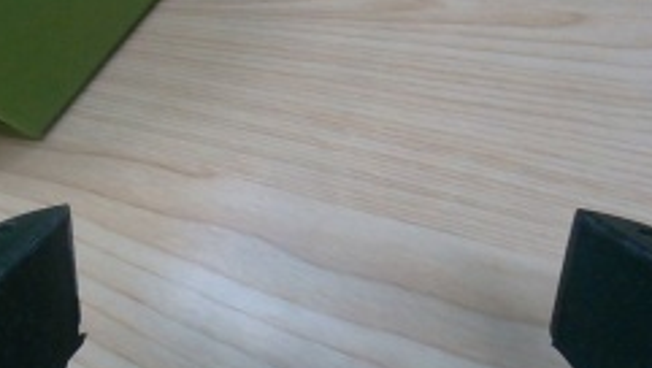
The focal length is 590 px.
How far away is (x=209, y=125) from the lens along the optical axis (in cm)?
18.2

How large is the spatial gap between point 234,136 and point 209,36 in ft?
0.174

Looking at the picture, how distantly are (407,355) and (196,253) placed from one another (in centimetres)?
5.9

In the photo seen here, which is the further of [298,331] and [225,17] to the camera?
[225,17]

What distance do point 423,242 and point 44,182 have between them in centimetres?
11.4

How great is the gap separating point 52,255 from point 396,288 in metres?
0.085

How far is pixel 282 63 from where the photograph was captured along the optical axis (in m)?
0.198

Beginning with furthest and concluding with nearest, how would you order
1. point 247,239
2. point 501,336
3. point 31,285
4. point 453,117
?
point 453,117 > point 247,239 > point 501,336 > point 31,285

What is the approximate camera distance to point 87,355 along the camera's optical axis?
5.30 inches

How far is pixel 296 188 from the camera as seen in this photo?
16.3 centimetres

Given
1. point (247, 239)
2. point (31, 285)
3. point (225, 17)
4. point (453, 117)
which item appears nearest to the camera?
point (31, 285)

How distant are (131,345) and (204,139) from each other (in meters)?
0.068

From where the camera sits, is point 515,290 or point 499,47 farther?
point 499,47

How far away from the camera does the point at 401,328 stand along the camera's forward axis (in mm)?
134

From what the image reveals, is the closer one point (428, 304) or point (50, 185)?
point (428, 304)

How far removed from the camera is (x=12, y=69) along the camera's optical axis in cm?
16.6

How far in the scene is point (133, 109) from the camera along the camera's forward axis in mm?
191

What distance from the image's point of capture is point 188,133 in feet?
0.593

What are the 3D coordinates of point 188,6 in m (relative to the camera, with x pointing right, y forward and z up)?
(-0.054, 0.226, 0.068)

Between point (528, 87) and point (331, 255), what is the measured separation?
0.263ft

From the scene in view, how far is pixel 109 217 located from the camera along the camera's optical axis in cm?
16.2

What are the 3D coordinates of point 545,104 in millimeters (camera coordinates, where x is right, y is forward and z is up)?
(61, 176, 22)

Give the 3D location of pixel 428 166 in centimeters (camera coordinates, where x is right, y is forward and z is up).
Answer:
(2.7, 16.4, 0.5)
